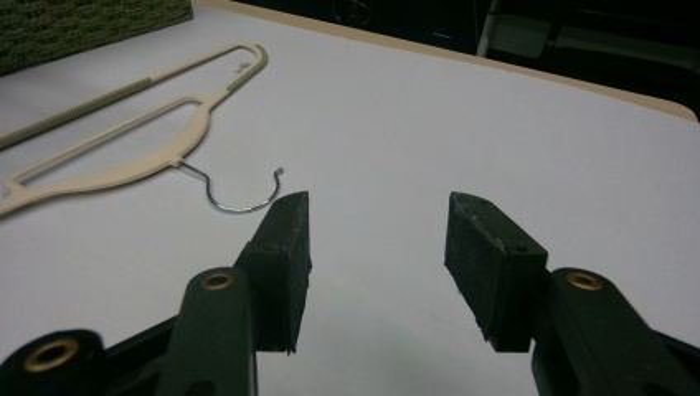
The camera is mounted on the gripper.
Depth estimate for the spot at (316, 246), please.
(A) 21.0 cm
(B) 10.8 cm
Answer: A
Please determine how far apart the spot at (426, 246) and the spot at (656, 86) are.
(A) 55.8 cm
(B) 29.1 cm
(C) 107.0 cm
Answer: C
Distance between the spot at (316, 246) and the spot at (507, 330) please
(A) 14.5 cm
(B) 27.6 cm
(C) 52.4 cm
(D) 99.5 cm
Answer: A
